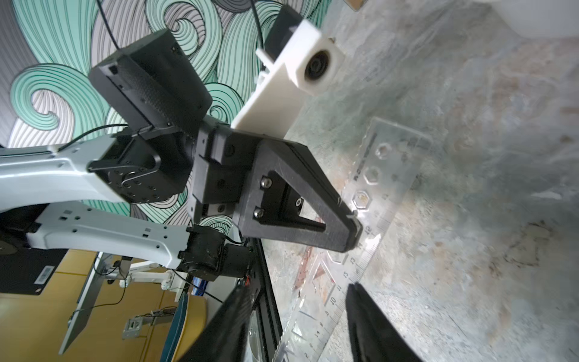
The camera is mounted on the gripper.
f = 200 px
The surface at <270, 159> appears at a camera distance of 5.3 inches.
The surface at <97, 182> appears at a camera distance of 8.3 inches.
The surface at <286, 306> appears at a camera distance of 12.1 inches.
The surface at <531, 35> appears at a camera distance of 5.7 inches.
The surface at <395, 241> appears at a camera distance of 7.4 inches.
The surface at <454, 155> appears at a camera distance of 6.5 inches.
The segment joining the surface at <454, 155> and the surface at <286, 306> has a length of 11.1 inches.
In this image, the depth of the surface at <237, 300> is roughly 3.4 inches.
